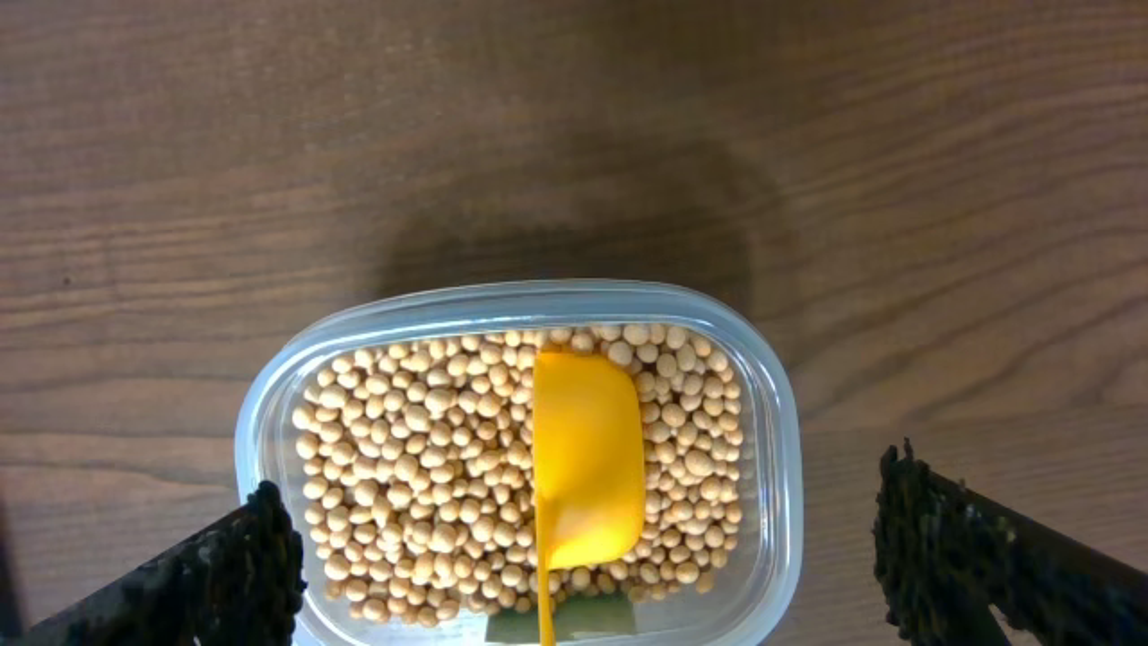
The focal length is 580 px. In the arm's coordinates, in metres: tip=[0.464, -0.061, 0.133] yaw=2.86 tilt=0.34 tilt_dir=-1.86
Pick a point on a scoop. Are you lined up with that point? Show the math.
Scoop: pixel (587, 420)
Spot straight below the gripper: (569, 422)
Gap right in the image ~ 0.005 m
Gap up in the image ~ 0.000 m
Image right, in the arm's axes = (cos(yaw), sin(yaw)) = (cos(2.86), sin(2.86)) = (-0.961, 0.278)
Image up, in the arm's axes = (-sin(yaw), cos(yaw)) = (-0.278, -0.961)
Move = gap right * image right + gap up * image up = 0.005 * (-0.961, 0.278) + 0.000 * (-0.278, -0.961) = (-0.005, 0.001) m
Goal = tip + move = (0.464, -0.061) + (-0.005, 0.001) = (0.459, -0.060) m
Length of the move = sqrt((-0.005)**2 + 0.001**2) = 0.005 m
Lined up (within 0.02 m)? 0.005 < 0.02, so yes
